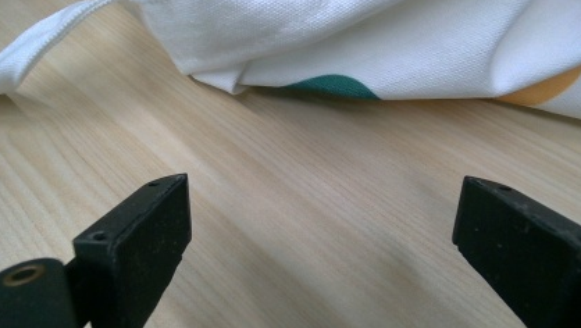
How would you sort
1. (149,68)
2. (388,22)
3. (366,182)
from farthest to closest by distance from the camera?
1. (149,68)
2. (366,182)
3. (388,22)

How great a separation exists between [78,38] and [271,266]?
17.3 centimetres

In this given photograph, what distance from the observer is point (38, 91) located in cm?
15.8

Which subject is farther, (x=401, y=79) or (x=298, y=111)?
(x=298, y=111)

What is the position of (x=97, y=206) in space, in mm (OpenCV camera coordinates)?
(-82, 18, 128)

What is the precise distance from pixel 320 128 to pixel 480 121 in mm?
74

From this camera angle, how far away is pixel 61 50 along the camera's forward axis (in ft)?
0.563

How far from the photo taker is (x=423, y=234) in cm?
11.7

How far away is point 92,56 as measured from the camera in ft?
0.553

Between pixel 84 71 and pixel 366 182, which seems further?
pixel 84 71

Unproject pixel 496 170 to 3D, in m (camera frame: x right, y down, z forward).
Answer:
(0.088, 0.003, 0.128)

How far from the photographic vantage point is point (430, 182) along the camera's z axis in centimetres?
12.6

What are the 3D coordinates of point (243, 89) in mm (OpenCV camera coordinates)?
(-22, -35, 140)

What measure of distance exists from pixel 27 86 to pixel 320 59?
15.9cm

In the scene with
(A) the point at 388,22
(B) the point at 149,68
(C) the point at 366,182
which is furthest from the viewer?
(B) the point at 149,68

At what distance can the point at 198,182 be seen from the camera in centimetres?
13.1

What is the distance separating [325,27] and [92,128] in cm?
12.1

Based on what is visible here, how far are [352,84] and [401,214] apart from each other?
0.055 metres

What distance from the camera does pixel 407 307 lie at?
10.6cm

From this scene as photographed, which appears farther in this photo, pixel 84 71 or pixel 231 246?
pixel 84 71

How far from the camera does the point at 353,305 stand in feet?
0.350

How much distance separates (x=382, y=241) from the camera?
0.382ft
